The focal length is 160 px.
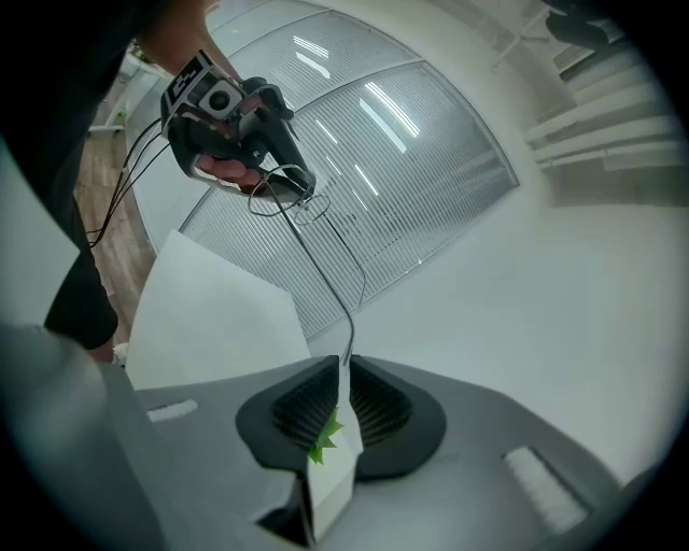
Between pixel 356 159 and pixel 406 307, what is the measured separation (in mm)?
726

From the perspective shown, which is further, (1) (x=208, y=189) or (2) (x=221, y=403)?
(1) (x=208, y=189)

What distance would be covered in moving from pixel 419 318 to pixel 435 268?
0.254m

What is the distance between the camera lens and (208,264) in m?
0.446

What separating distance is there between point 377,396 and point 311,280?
743mm

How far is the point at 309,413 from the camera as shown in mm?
71

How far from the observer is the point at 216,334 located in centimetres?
34.6

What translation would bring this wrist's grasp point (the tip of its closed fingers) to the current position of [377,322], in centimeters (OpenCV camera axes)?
(16.2, 17.0, 63.4)

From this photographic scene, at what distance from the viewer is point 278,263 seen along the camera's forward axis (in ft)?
2.515

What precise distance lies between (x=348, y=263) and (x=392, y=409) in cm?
72.3

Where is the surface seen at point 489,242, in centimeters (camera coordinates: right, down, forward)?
(73.9, -16.6, 66.0)

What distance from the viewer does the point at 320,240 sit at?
74.7cm

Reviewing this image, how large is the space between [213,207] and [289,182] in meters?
0.899

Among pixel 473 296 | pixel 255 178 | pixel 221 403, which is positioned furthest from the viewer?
pixel 473 296

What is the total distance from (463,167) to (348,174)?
0.637 meters

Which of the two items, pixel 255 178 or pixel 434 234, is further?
pixel 434 234

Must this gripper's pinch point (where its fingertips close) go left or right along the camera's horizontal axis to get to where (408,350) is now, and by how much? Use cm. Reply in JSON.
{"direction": "right", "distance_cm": 28.1}

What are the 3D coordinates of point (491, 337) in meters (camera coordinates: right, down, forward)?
(0.538, 0.229, 0.453)

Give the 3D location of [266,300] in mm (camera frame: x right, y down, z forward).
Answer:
(-314, 104, 613)

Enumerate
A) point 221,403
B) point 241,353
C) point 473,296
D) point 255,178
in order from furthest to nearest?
1. point 473,296
2. point 241,353
3. point 255,178
4. point 221,403

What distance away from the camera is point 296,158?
0.435ft

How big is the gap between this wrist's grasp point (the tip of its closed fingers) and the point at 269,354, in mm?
465

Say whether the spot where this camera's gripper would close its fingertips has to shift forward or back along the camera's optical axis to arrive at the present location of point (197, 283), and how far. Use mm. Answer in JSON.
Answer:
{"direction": "forward", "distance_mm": 266}

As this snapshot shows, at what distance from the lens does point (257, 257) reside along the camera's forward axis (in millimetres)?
765

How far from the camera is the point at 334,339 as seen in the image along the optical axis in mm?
795

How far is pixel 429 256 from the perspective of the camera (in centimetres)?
76.1

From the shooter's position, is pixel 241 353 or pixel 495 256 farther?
pixel 495 256
